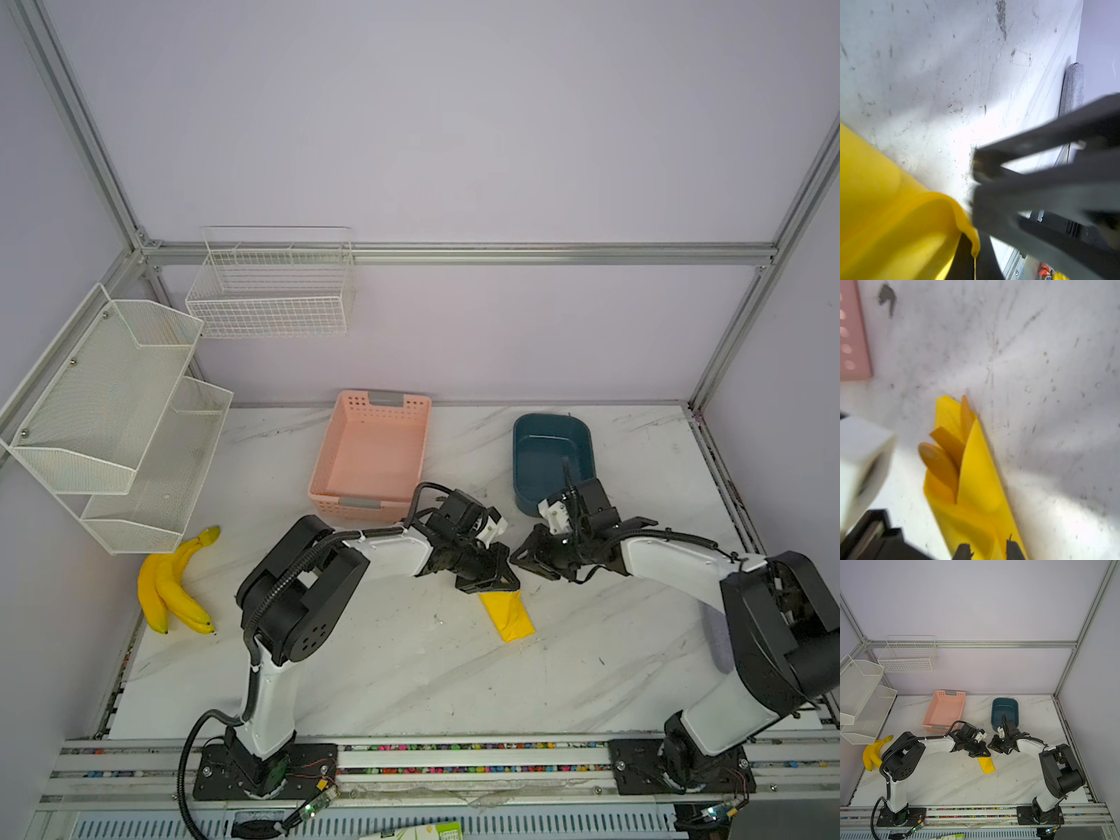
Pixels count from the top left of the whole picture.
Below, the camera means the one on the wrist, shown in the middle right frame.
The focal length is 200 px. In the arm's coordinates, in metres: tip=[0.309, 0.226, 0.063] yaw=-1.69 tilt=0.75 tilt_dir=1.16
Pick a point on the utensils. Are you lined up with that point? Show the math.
Utensils: pixel (943, 458)
Going straight down, the gripper lands at: (1028, 509)
Gap right in the image ≈ -0.063 m
Gap up in the image ≈ 0.023 m
Image right, in the arm's axes = (cos(yaw), sin(yaw)) = (cos(-1.69), sin(-1.69)) = (-0.119, -0.993)
Image up, in the arm's axes = (-sin(yaw), cos(yaw)) = (0.993, -0.119)
Move = gap right × image right + gap up × image up = -0.063 × (-0.119, -0.993) + 0.023 × (0.993, -0.119) = (0.030, 0.060) m
New position = tip + move = (0.309, 0.226) + (0.030, 0.060) = (0.339, 0.286) m
Length of the move = √(0.030² + 0.060²) = 0.067 m
Lined up (within 0.02 m)? 0.067 ≥ 0.02, so no
